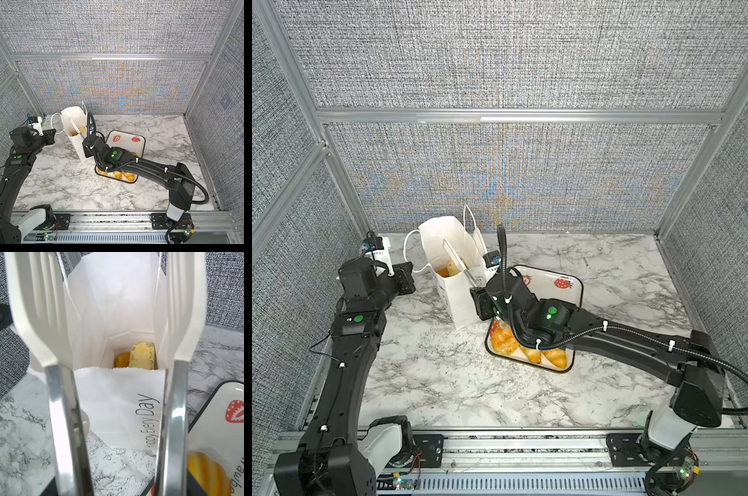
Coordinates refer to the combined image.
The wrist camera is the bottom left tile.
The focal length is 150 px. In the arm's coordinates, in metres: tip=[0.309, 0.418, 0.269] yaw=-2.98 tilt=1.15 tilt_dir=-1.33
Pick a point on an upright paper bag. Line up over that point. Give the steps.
Upright paper bag: at (116, 408)
Spot straight below the gripper: (146, 485)
Gap right in the picture ≈ -0.016 m
Gap up in the picture ≈ 0.053 m
Picture right, in the arm's axes = (cos(yaw), sin(yaw)) = (cos(-2.98), sin(-2.98)) = (-0.987, -0.161)
Picture up, in the arm's axes = (-sin(yaw), cos(yaw)) = (0.161, -0.987)
Move = gap right × picture right + gap up × picture up = -0.016 × (-0.987, -0.161) + 0.053 × (0.161, -0.987) = (0.024, -0.050) m
Goal = tip + move = (0.309, 0.418) + (0.024, -0.050) = (0.333, 0.368) m
Length of the move = √(0.024² + (-0.050)²) = 0.055 m
Lined up to begin with (within 0.02 m)? 0.055 ≥ 0.02, so no
